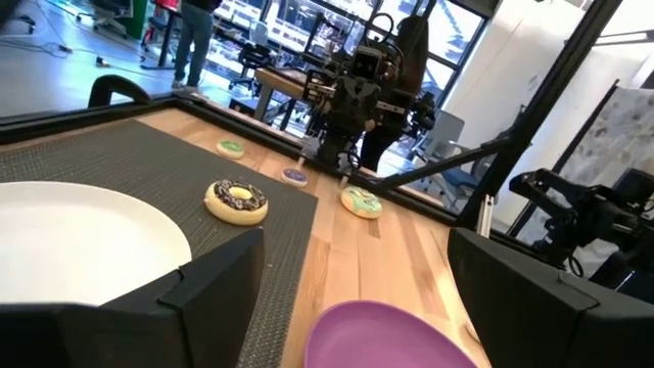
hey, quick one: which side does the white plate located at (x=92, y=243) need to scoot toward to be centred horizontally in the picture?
right
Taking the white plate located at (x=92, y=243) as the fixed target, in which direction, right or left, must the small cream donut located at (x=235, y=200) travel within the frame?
left
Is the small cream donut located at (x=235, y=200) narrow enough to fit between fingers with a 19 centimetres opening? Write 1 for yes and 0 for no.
1
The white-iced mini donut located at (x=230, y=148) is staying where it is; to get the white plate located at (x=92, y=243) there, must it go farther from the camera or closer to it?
farther
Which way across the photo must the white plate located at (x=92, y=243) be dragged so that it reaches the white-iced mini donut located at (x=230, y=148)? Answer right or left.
right
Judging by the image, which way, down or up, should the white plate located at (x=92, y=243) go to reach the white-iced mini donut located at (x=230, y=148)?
up
